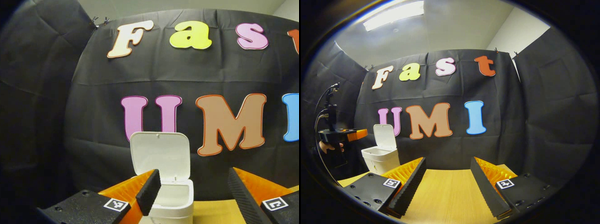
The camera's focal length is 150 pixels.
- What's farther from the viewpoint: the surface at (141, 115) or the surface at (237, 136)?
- The surface at (141, 115)
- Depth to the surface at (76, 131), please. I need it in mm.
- 765 mm
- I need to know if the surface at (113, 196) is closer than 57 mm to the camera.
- No
